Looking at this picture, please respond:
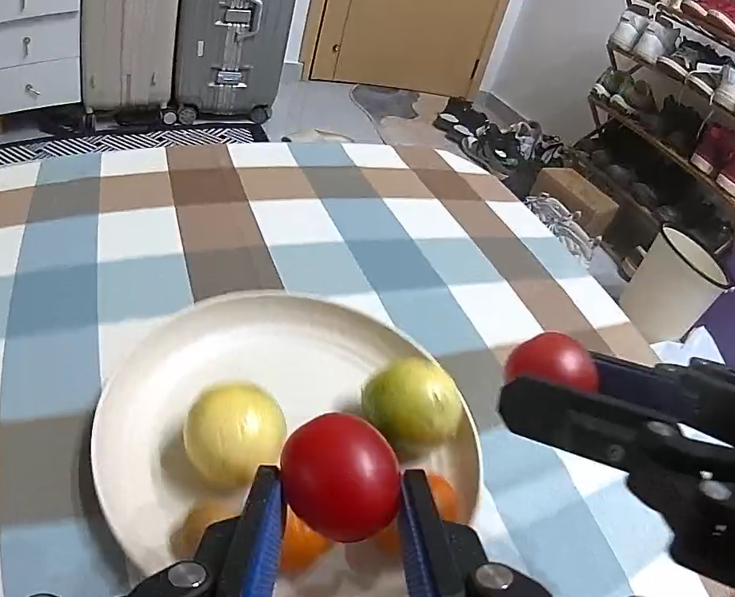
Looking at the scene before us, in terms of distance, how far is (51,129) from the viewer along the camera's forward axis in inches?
57.00

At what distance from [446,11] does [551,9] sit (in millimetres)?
576

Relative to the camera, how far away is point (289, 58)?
2.249 metres

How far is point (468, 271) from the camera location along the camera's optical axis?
1.394ft

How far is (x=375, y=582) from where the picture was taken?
20.3cm

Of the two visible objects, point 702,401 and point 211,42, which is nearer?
point 702,401

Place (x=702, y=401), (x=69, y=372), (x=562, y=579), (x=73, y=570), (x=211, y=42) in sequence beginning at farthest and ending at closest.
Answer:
(x=211, y=42) > (x=69, y=372) > (x=562, y=579) > (x=73, y=570) > (x=702, y=401)

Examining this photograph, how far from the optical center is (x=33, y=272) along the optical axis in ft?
0.984

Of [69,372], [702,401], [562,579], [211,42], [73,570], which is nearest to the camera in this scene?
[702,401]

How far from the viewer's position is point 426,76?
2.589 meters

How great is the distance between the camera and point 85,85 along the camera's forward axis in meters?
1.384

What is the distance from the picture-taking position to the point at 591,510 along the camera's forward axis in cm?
26.8

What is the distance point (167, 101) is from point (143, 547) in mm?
1713

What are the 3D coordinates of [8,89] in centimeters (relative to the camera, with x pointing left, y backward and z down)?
(121.0, -125.4, -77.3)

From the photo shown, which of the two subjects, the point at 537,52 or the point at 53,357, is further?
the point at 537,52

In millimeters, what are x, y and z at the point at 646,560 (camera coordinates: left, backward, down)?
(-184, -247, 162)

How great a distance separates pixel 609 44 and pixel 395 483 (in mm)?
1877

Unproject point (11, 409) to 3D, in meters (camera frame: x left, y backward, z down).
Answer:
(0.201, -0.220, 0.057)

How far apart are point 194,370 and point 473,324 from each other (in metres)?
0.209

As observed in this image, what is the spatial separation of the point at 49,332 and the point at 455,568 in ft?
0.947

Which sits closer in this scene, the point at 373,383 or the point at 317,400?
the point at 373,383

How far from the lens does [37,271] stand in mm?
301

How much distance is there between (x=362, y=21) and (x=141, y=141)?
1.356m
